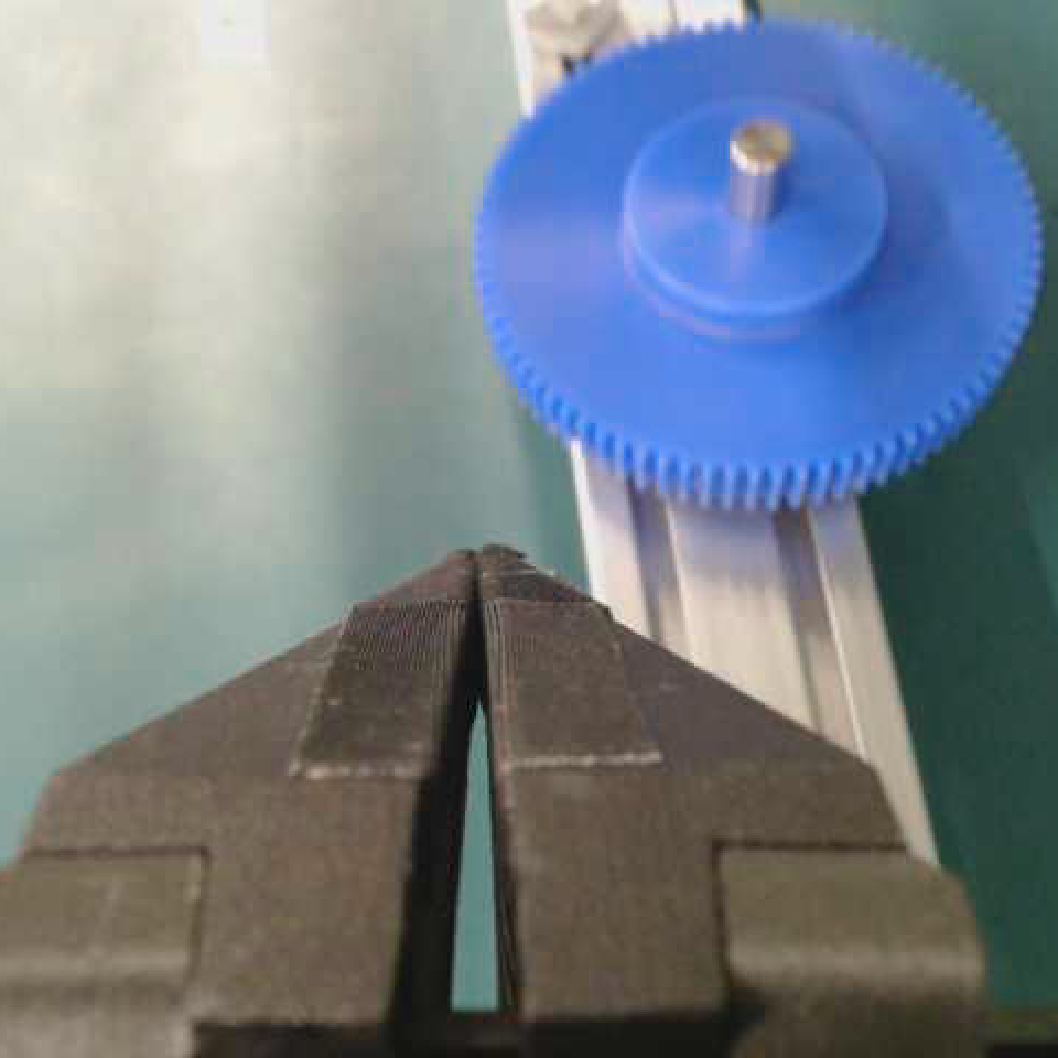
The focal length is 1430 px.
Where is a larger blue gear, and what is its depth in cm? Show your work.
Pixel: (785, 362)
Edge pixels: (483, 306), (1039, 225)
Size in the image = sqrt((1039 - 483)^2 + (306 - 225)^2) = 562 px
Real size: about 11.7 cm
Depth = focal length * real size / size in the image = 1430 * 11.7 / 562 = 29.8 cm
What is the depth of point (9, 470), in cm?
36.0
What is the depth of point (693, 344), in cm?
29.5
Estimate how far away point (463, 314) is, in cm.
36.5
